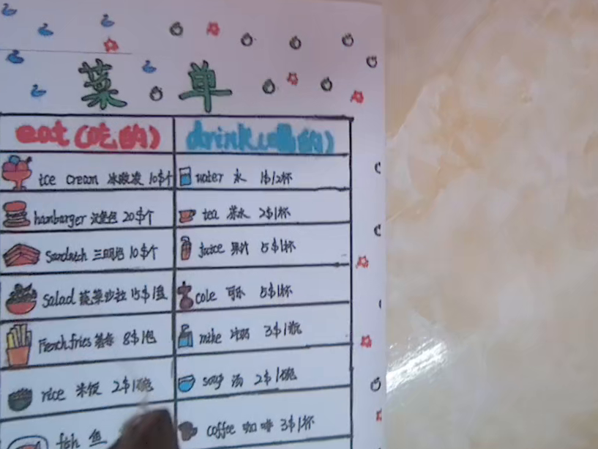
(1) Report the depth value at the spot at pixel (99, 238). Give it in centimetres. Answer in JSON.
Solution: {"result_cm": 25.3}
(2) Estimate how far from the lens the spot at pixel (585, 37) is. Give it in centimetres. Answer in JSON.
Solution: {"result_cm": 24.4}
(3) Along the viewing direction, how far away is the spot at pixel (575, 327) in centimetres? Answer in JSON.
Solution: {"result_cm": 26.1}
(4) I need the actual distance from the spot at pixel (454, 348) to the spot at pixel (454, 69), not the on-screen one. Give it in centimetres. Answer in JSON.
Solution: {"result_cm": 14.0}
(5) Compute the depth of the spot at pixel (201, 277) in camera coordinates. Give it in centimetres. Answer in JSON.
Solution: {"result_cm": 25.6}
(6) Estimate how far from the lens the spot at pixel (454, 69) is. Give it in centimetres. Answer in JSON.
Solution: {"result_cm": 24.5}
(7) Estimate how far from the lens the spot at pixel (454, 348) is. Give it in centimetres. Answer in JSON.
Solution: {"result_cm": 26.1}
(8) How far away from the viewer does the spot at pixel (249, 97) sit in centimetres? Answer in JSON.
Solution: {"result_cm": 24.6}
